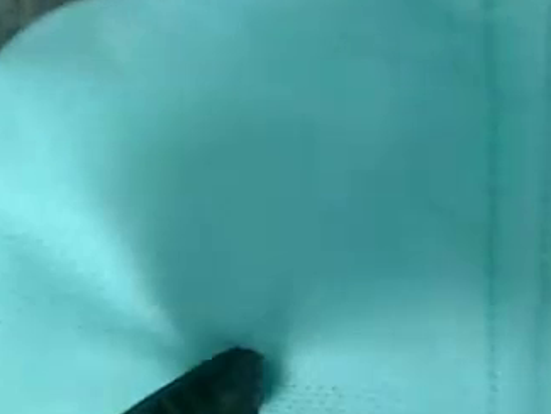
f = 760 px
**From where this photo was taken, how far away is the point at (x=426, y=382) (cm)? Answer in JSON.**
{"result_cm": 11.1}

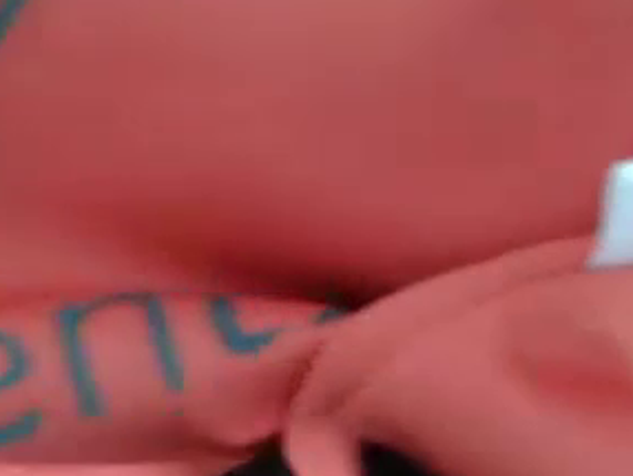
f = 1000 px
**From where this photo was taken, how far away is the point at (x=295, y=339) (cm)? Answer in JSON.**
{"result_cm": 12.0}

